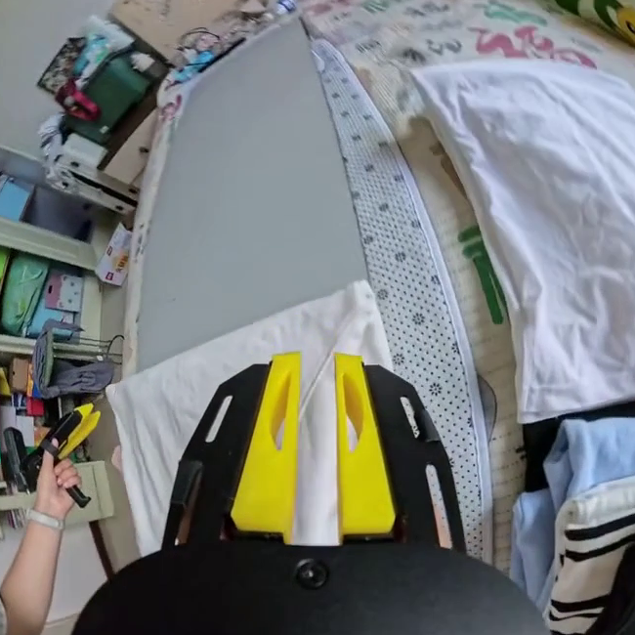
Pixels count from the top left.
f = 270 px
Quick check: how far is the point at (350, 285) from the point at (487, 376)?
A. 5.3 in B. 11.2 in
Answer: A
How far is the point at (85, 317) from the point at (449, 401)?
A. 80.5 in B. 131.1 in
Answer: A
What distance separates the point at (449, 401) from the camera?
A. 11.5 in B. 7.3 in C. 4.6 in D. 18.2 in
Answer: B
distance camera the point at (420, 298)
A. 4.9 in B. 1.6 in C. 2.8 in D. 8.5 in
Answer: D
